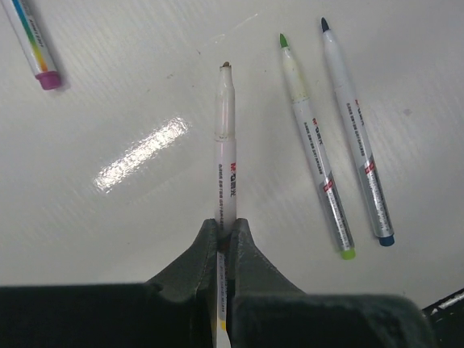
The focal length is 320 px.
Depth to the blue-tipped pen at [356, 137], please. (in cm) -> About 17.2 cm.
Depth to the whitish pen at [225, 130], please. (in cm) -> About 12.8 cm.
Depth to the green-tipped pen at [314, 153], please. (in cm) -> About 17.5 cm.
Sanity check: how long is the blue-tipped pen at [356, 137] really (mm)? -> About 135 mm.
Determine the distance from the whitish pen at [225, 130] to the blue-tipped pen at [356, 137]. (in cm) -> About 8.2 cm.
